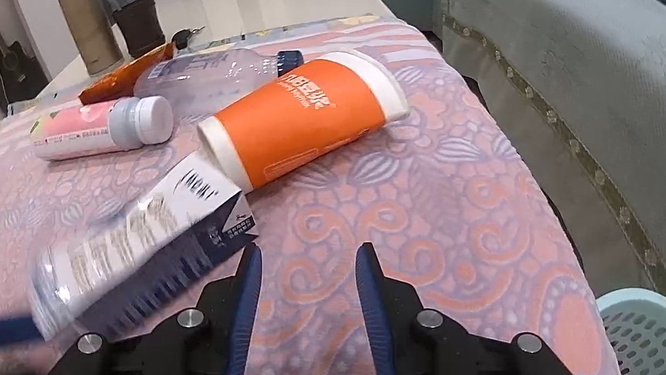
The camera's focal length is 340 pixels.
Question: If I put my fingers on the right side of the pink bottle @ (102,125), from the camera's view, are they between the pink bottle @ (102,125) and the orange paper cup?
Answer: Yes

Question: After a vertical flip (top swapped with bottom), which half of the image would the orange wrapper be in, right or left?
Answer: Left

Question: A person stands in front of the camera, facing it. Which of their hands, left or right, is farther from the orange wrapper?
Answer: Left

Question: If I'm facing the camera, should I look to my right or left of the pink bottle @ (102,125) to find the orange paper cup?
Answer: Left

Question: A robot reported the orange wrapper as the more distant object compared with the orange paper cup. Was that report accurate?
Answer: Yes

Question: Which half of a non-mirrored copy of this photo contains the part of the milk carton @ (158,245), right or left?
Answer: Left

